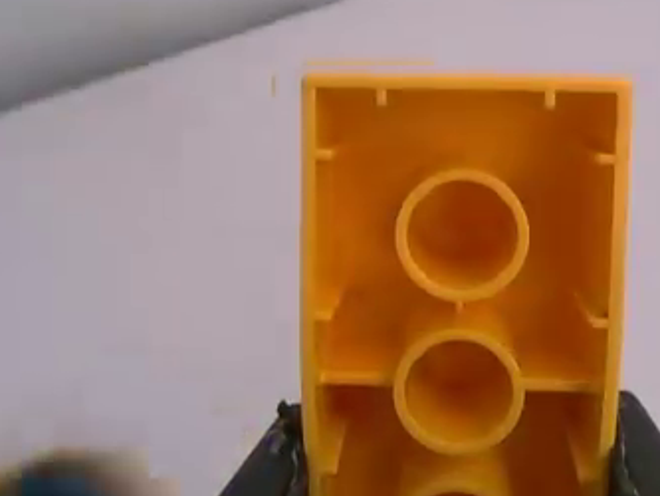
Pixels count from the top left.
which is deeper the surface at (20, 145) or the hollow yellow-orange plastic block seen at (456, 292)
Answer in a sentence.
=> Out of the surface at (20, 145) and the hollow yellow-orange plastic block seen at (456, 292), the one further from the camera is the surface at (20, 145).
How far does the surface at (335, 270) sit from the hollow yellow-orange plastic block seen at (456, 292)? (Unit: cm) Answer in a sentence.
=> Going straight from the hollow yellow-orange plastic block seen at (456, 292) to the surface at (335, 270) covers 1.6 centimeters.
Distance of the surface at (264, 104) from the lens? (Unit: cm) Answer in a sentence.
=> The surface at (264, 104) lies at roughly 38.9 centimeters from the camera.
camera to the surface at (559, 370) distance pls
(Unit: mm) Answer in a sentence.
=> Relative to the camera, the surface at (559, 370) sits at a depth of 82 millimeters.
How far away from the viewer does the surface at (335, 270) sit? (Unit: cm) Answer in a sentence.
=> From the lens, the surface at (335, 270) is about 8.8 centimeters away.
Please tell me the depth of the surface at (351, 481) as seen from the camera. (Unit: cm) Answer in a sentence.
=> From the lens, the surface at (351, 481) is about 9.0 centimeters away.
